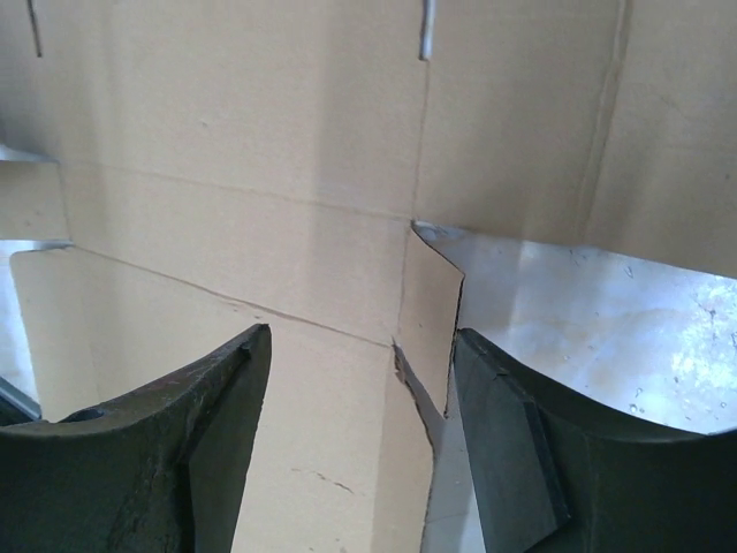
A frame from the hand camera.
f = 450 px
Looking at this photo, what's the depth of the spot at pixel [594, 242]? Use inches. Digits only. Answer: 6.1
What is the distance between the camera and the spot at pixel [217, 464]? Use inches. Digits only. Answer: 3.9
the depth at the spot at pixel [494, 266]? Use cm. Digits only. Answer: 17.5
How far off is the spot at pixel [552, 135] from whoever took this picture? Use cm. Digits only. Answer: 15.3
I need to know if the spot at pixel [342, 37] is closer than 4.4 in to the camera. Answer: No
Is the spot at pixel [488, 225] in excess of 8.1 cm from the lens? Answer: Yes
